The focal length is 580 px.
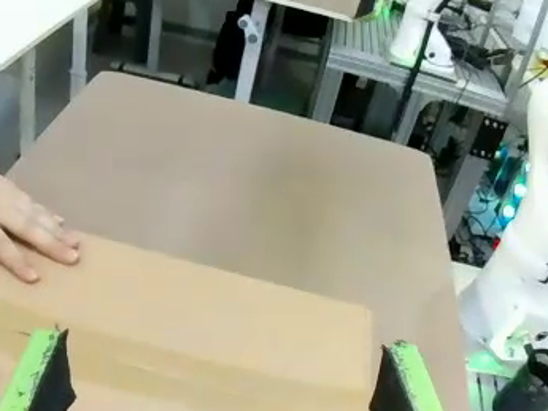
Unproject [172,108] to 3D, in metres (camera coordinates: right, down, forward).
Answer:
(-0.161, -0.156, 0.904)

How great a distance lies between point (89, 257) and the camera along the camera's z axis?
1.537ft

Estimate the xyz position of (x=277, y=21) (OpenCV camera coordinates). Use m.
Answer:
(0.030, -0.890, 2.701)

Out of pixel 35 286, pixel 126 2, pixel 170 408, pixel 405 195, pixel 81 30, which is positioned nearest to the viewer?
pixel 170 408

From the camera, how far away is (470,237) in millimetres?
2291

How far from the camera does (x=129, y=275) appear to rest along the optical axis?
0.465 m

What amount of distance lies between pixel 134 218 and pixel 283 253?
0.185 meters

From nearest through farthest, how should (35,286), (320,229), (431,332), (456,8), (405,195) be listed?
(35,286)
(431,332)
(320,229)
(405,195)
(456,8)

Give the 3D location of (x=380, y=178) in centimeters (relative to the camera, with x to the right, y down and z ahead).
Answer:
(16.4, -4.1, 87.4)

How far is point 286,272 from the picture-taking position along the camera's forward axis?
66.6cm

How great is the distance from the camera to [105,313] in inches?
16.79

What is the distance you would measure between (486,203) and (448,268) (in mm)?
1729

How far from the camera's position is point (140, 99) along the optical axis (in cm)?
90.7

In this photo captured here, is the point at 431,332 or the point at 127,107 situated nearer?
the point at 431,332

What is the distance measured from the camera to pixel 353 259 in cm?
71.2

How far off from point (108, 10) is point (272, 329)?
2.797m

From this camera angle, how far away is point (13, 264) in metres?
0.429

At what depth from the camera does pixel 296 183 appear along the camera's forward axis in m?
0.814

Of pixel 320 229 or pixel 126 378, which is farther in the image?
pixel 320 229

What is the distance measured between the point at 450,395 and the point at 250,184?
1.255ft

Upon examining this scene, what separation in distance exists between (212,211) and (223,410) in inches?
14.40

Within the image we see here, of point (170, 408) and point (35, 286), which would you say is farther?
point (35, 286)

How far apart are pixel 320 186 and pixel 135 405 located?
0.506 meters
